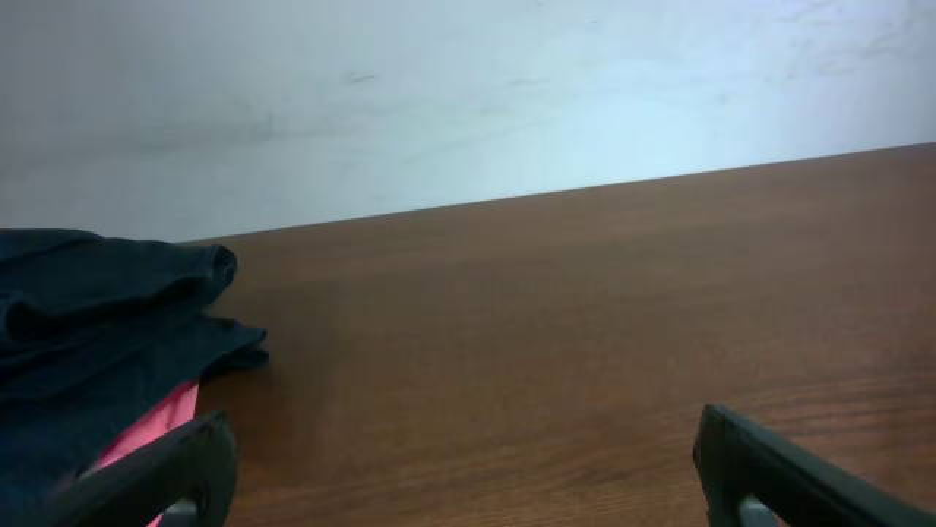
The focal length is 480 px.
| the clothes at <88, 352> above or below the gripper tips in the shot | above |
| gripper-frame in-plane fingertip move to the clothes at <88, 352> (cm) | 20 left, 7 down |
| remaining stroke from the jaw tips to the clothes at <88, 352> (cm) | 13 |
